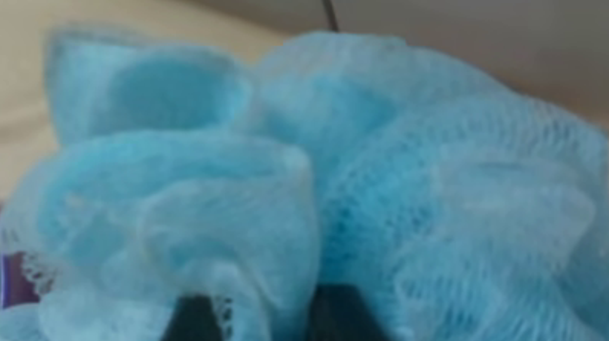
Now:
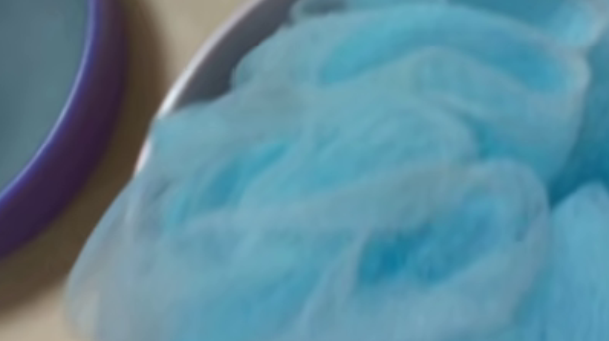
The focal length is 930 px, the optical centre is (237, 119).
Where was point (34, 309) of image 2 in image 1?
out of view
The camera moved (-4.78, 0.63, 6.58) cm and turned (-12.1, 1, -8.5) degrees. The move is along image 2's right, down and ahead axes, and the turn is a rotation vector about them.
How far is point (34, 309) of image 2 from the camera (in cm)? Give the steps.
Same point in image 1: out of view, so can't triangulate
Depth by eye ~ 26.2 cm
